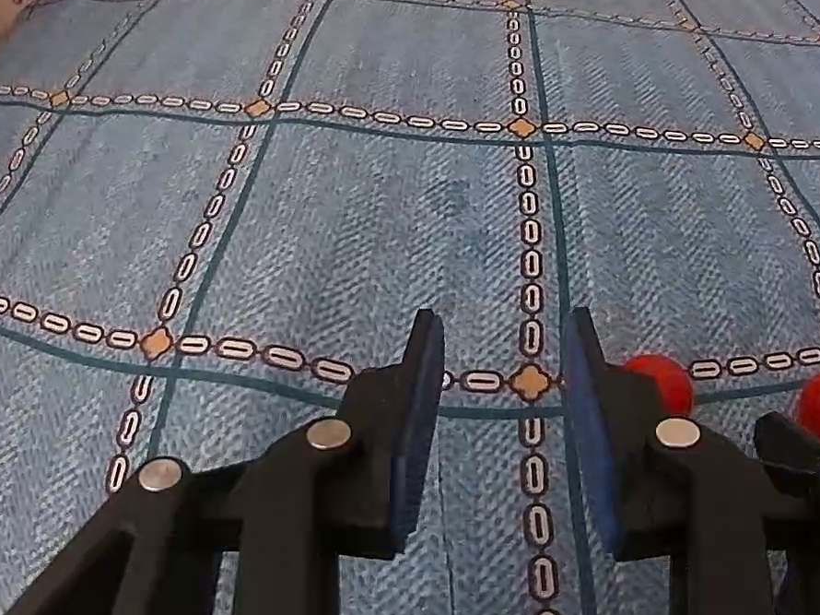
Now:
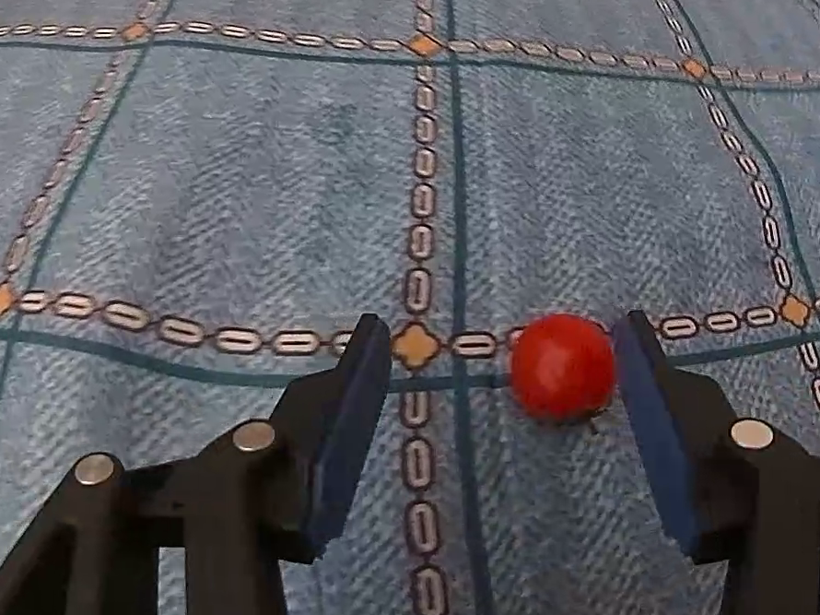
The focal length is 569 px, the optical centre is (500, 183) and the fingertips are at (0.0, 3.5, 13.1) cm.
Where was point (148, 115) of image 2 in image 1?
[284, 186]
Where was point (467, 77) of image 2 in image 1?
[561, 156]
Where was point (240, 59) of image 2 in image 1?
[361, 138]
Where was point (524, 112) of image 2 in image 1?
[611, 186]
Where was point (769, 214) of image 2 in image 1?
[819, 269]
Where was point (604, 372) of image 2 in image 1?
[683, 401]
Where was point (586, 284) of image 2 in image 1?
[667, 331]
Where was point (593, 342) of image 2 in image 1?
[674, 378]
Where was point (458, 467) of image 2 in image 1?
[567, 477]
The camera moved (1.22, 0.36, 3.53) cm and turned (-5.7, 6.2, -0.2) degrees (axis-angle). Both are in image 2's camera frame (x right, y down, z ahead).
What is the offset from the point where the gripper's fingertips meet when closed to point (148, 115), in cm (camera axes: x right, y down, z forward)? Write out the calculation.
In image 1: (284, 186)
Lens distortion: too large to triangulate
Depth by eye ~ 16.4 cm
Right of the camera ~ -11.9 cm
Down from the camera ~ -2.3 cm
From the fingertips = (right, down, depth) - fingertips = (-11.9, -2.3, 16.4) - (0.0, 3.5, 13.1) = (-11.9, -5.8, 3.3) cm
Between the fingers? no
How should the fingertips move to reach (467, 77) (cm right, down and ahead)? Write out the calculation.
In image 1: (561, 156)
Lens distortion: small
Without the rotation = (561, 156) rotated by (5.7, -6.2, 0.2) degrees = (500, 99)
Parallax in x = 500 - 467 = 33 px
Pixels from centre = 500 - 500 = 0 px
Depth = (focal length * move right - pixels from centre * move ahead) / parallax = (569 * 1.22 - 0 * 3.53) / 33 = (694.18 - 0) / 33 = 694.18 / 33 = 21.0 cm
Right of the camera = (x - centre x) * depth / focal length = (467 - 500) * 21.0 / 569 = -1.2 cm
Down from the camera = (y - centre y) * depth / focal length = (77 - 183) * 21.0 / 569 = -3.9 cm
From the fingertips = (right, down, depth) - fingertips = (-1.2, -3.9, 21.0) - (0.0, 3.5, 13.1) = (-1.2, -7.4, 7.9) cm
Between the fingers? no
